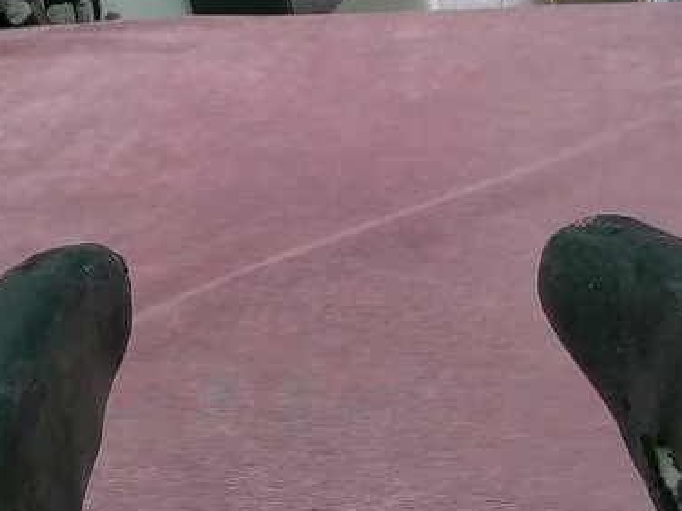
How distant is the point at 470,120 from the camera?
416 millimetres

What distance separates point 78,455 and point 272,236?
0.258 m

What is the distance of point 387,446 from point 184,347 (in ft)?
0.297

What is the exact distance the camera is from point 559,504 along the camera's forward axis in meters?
0.207

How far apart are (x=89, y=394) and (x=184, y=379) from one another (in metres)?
0.182

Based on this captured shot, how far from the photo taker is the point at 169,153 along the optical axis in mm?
406

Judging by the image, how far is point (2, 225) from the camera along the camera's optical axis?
0.356 metres

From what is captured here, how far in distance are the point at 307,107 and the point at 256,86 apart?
0.170 ft

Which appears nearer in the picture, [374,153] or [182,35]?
[374,153]

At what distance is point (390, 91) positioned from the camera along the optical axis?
44.9cm

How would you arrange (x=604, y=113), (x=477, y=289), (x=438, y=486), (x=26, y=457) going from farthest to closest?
(x=604, y=113) → (x=477, y=289) → (x=438, y=486) → (x=26, y=457)

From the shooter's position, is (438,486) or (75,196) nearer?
(438,486)

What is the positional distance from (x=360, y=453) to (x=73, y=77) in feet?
1.321

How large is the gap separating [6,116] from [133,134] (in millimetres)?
109

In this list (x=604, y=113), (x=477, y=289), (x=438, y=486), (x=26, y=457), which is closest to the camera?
(x=26, y=457)

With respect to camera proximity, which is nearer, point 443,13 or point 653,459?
point 653,459

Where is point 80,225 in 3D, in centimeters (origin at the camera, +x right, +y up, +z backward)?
(-12.7, 1.5, -34.9)

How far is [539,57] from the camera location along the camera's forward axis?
0.475m

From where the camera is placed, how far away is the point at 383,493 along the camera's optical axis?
21.5 centimetres

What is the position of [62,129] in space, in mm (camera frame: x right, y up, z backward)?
(-176, 80, -445)

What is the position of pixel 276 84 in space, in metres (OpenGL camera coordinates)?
(-0.043, 0.113, -0.474)

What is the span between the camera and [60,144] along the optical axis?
429mm

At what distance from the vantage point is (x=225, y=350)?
0.273 metres
